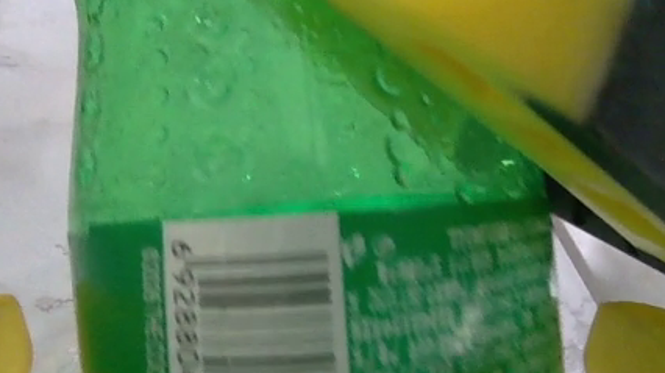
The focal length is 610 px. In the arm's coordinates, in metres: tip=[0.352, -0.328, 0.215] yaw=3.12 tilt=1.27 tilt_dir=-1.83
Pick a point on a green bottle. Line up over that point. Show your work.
Green bottle: pixel (319, 322)
Where the gripper would land: (306, 331)
Offset right in the picture ≈ -0.023 m (as if seen from straight overhead; perspective puts the point's pixel right of the landing spot)
Offset up in the picture ≈ -0.014 m
Picture right, in the arm's axes = (cos(yaw), sin(yaw)) = (cos(3.12), sin(3.12)) = (-1.000, 0.022)
Picture up, in the arm's axes = (-sin(yaw), cos(yaw)) = (-0.022, -1.000)
Move = offset right × picture right + offset up × picture up = -0.023 × (-1.000, 0.022) + (-0.014) × (-0.022, -1.000) = (0.023, 0.013) m
Goal = tip + move = (0.352, -0.328) + (0.023, 0.013) = (0.375, -0.315) m
Distance to move = √(0.023² + 0.013²) = 0.026 m
Already lined up (within 0.02 m)? 0.026 ≥ 0.02, so no
